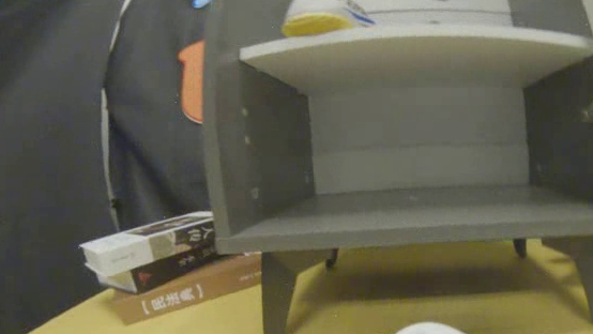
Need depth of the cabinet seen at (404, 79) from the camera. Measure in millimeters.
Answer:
479 mm
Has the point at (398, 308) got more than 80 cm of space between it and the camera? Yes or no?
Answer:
no
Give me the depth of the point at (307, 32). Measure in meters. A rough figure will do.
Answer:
0.32 m
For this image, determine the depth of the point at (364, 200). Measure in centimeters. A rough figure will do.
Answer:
45 cm
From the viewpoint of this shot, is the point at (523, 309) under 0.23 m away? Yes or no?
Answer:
no
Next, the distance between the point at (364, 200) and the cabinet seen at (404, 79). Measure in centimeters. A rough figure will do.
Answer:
21 cm
